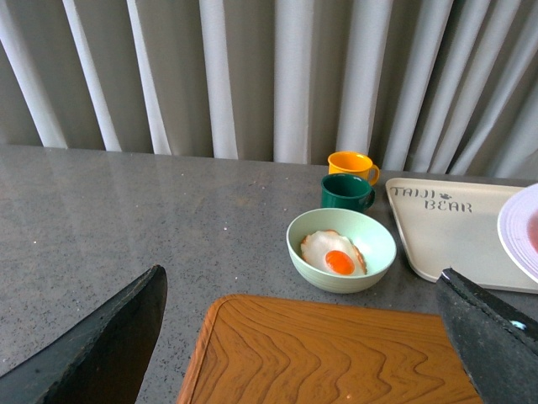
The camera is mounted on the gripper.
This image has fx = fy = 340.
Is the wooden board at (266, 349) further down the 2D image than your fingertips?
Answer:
Yes.
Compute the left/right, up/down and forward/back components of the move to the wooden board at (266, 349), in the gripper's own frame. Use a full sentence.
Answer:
Using the gripper's own axes, the move from the fingertips to the wooden board at (266, 349) is 0.4 in left, 8.4 in down and 5.3 in forward.
